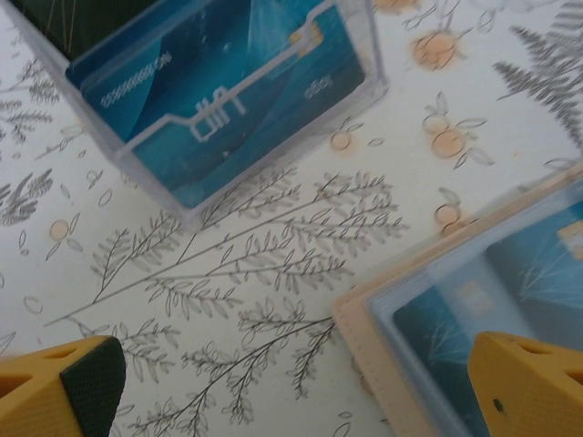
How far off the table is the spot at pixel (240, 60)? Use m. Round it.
Its height is 0.04 metres.

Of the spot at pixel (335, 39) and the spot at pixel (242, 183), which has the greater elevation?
The spot at pixel (335, 39) is higher.

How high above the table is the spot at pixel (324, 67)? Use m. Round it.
It's 0.02 metres up.

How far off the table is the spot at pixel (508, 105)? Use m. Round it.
Its height is 0.00 metres.

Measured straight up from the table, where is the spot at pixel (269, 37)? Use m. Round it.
Its height is 0.04 metres.

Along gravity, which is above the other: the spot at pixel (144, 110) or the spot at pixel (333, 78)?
The spot at pixel (144, 110) is higher.

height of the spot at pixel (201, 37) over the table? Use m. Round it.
It's 0.05 metres up.

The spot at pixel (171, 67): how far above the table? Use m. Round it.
Its height is 0.04 metres.

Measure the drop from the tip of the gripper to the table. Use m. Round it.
The drop is 0.04 metres.

